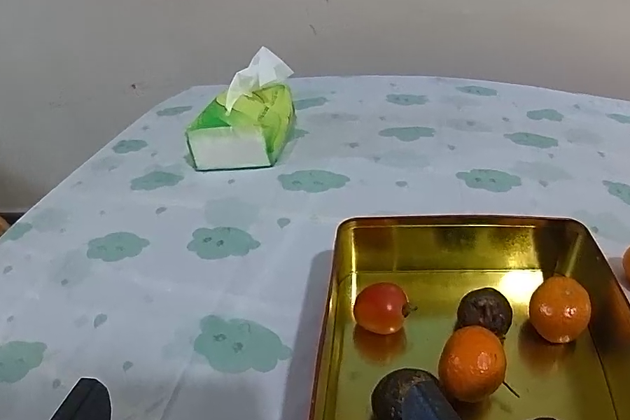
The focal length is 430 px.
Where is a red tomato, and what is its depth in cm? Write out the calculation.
Pixel: (383, 306)
Opposite edges: (367, 330), (396, 285)
Apparent size = sqrt((396 - 367)^2 + (330 - 285)^2) = 54 px
Actual size: about 3.2 cm
Depth = focal length * actual size / apparent size = 430 * 3.2 / 54 = 25.5 cm
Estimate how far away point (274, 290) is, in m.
0.307
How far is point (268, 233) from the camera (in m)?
0.363
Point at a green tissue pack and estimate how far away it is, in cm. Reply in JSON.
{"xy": [243, 129], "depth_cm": 43.6}
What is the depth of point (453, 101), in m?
0.532
